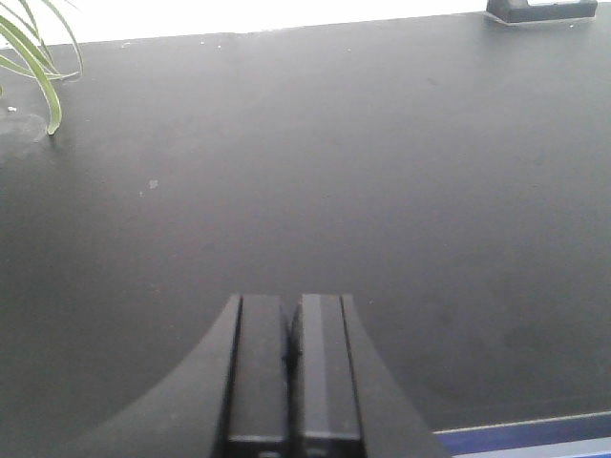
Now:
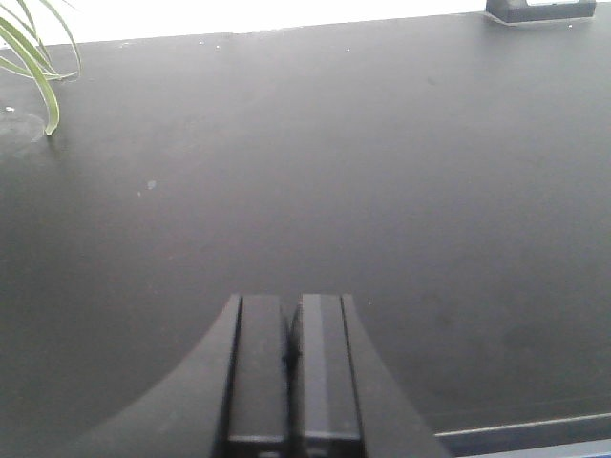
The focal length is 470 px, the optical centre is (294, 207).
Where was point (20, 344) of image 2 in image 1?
[23, 343]
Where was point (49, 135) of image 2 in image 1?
[51, 134]
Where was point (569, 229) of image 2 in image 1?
[569, 229]
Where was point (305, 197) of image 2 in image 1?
[306, 196]
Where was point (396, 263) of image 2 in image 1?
[397, 263]
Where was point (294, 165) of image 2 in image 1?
[295, 165]
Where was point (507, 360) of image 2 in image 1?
[506, 359]
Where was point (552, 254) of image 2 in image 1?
[551, 254]
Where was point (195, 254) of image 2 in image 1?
[196, 253]
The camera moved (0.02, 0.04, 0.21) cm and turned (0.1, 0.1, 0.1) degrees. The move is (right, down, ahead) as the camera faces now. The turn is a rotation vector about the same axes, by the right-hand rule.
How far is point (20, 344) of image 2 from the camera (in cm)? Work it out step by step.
In image 1: (23, 343)
Lens distortion: small
Corrected for the turn = (23, 343) rotated by (-0.1, -0.1, -0.1) degrees = (22, 345)
Shift in x = 22 - 20 = 2 px, too small to triangulate
Depth ≈ 28.5 cm
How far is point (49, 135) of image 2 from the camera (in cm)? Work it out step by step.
In image 1: (51, 134)
Lens distortion: small
Corrected for the turn = (51, 134) rotated by (-0.1, -0.1, -0.1) degrees = (50, 135)
Shift in x = 50 - 49 = 1 px, too small to triangulate
Depth ≈ 52.5 cm
